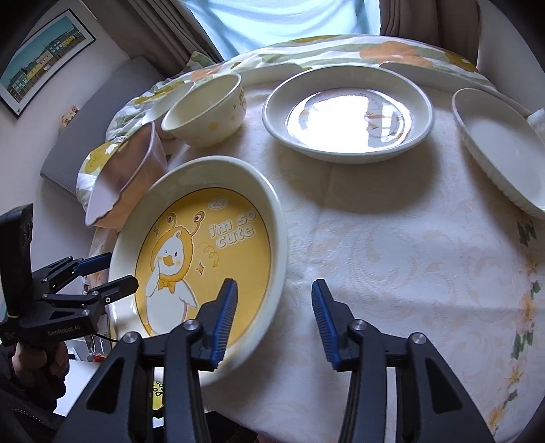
From the viewpoint of this photo, the tablecloth at (392, 259) is 130 millimeters away.
From the lens, the point at (232, 196) is about 179 millimeters away.
A string stretched from the tablecloth at (392, 259) to the point at (180, 297) would measure 169 millimeters.
The point at (180, 297) is at a depth of 159 millimeters.
